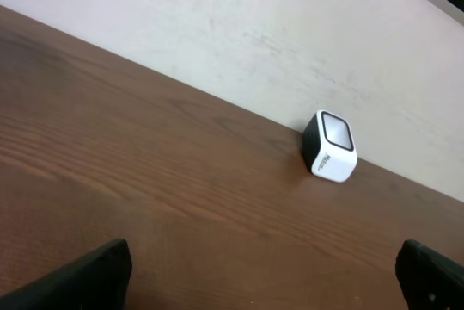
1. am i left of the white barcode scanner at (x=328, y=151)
yes
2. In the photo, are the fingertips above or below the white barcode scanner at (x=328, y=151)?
In the photo, the fingertips are below the white barcode scanner at (x=328, y=151).
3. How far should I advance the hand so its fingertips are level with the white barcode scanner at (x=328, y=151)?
Projected onto the approach axis, the distance from the fingertips to the white barcode scanner at (x=328, y=151) comes to 38.8 centimetres.
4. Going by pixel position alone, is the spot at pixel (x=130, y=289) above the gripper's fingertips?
No.
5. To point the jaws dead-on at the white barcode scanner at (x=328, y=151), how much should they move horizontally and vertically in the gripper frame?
Aligning the claw with the white barcode scanner at (x=328, y=151) in the gripper's frame takes 11.9 centimetres right and 14.5 centimetres down.
